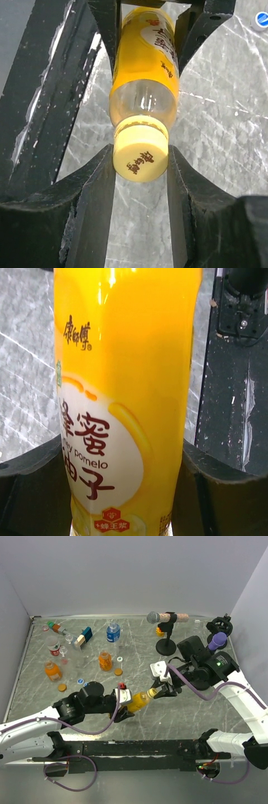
Counting only the direction the gripper points, the black rail at (34, 96) is ahead of the jaw tips by 8.0 inches.
The arm's lateral step to align the jaws with the black rail at (34, 96) is 7.0 inches to the left.
